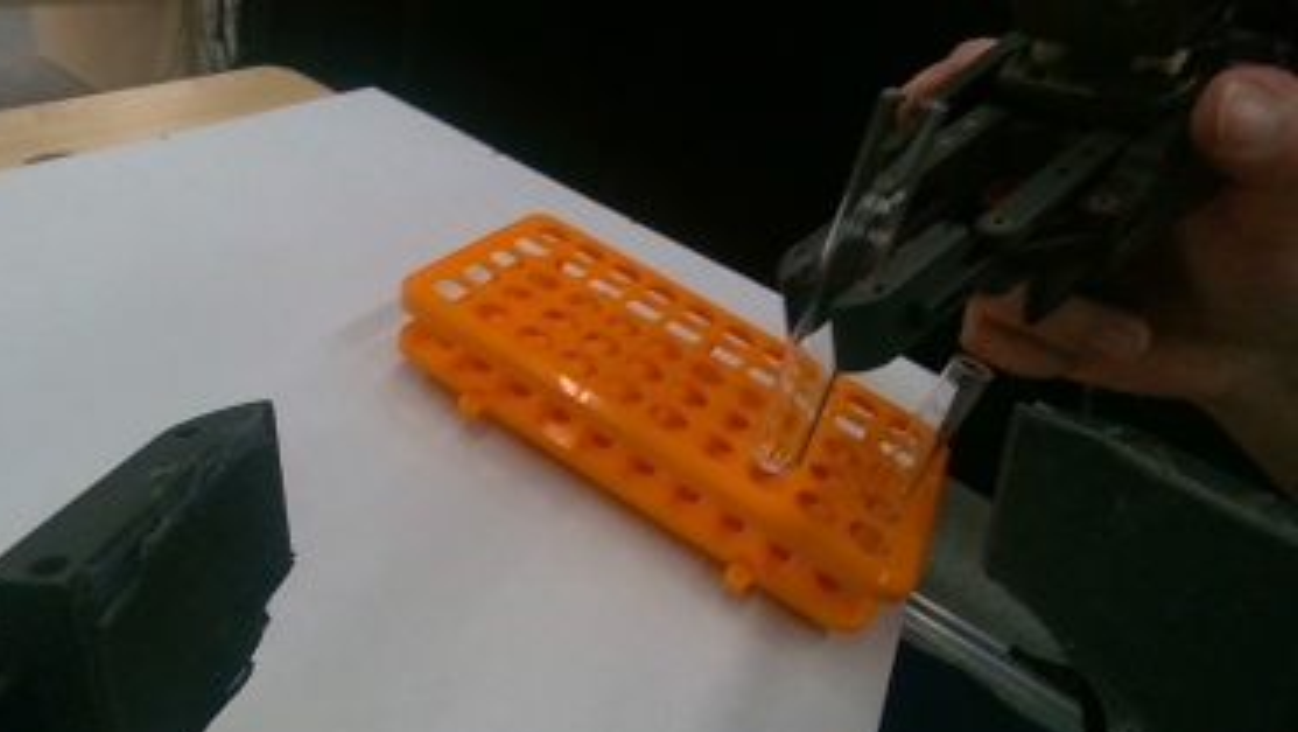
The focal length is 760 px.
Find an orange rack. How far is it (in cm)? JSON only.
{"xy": [655, 394], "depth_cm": 32.3}
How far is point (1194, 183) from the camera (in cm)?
19.0
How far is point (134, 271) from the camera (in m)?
0.37
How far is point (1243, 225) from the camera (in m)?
0.20
